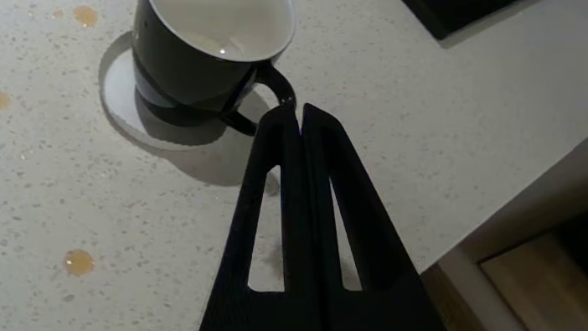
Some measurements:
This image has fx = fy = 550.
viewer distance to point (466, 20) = 568mm
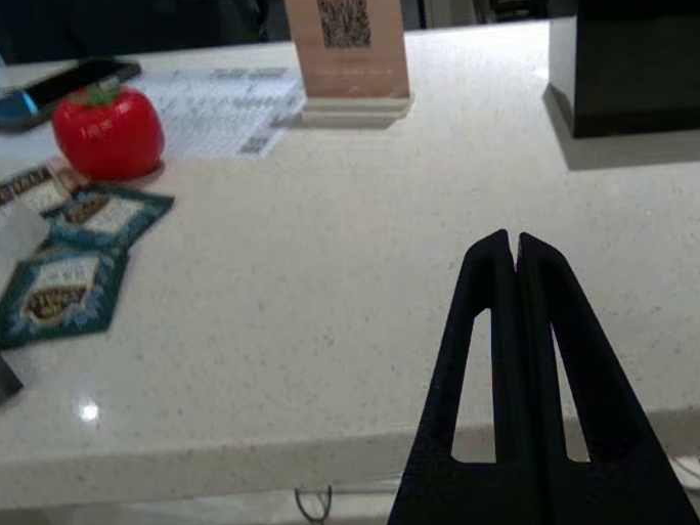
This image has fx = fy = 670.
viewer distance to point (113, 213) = 536mm
